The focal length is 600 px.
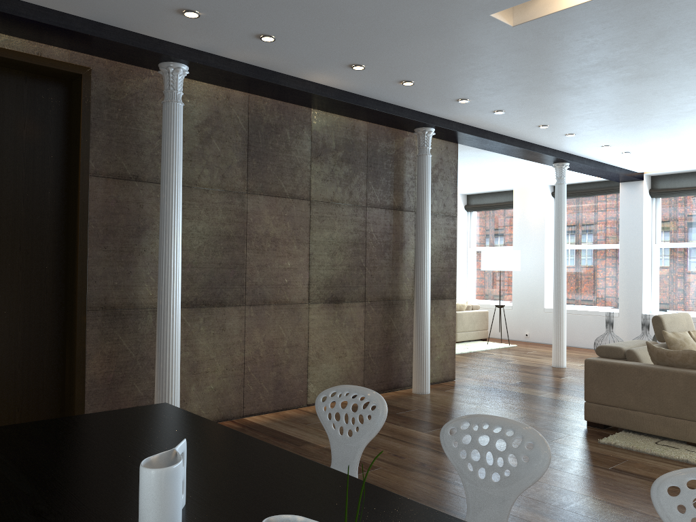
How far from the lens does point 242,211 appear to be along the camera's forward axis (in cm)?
536

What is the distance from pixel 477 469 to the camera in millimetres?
2033

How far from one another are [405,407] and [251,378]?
154 cm

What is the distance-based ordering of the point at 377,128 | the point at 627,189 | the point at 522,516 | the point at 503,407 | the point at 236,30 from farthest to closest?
the point at 627,189 > the point at 377,128 > the point at 503,407 > the point at 236,30 > the point at 522,516

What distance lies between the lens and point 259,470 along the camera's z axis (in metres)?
1.80

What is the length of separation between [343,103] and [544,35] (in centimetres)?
203

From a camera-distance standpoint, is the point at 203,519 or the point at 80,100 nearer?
the point at 203,519

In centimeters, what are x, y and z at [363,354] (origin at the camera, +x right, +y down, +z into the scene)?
(17, 98, 635)

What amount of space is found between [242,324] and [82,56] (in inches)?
98.1

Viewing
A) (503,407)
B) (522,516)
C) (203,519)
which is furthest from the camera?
(503,407)

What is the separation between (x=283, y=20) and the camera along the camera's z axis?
13.3 feet

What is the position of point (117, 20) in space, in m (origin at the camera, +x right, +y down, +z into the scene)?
(-1.56, -1.63, 4.07)

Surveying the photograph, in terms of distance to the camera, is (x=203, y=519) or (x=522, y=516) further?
(x=522, y=516)

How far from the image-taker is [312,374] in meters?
5.89

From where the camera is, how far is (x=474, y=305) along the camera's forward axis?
38.4ft

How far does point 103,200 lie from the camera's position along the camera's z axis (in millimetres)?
4553

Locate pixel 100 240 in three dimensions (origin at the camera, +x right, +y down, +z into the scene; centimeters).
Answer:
(-186, -15, 454)

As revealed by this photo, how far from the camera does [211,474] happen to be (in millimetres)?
1753

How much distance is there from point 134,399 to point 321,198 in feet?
8.34

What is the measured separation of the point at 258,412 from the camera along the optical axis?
216 inches

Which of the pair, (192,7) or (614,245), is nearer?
(192,7)

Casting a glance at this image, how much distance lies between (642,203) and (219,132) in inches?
303

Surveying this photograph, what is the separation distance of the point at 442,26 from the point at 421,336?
3.43m
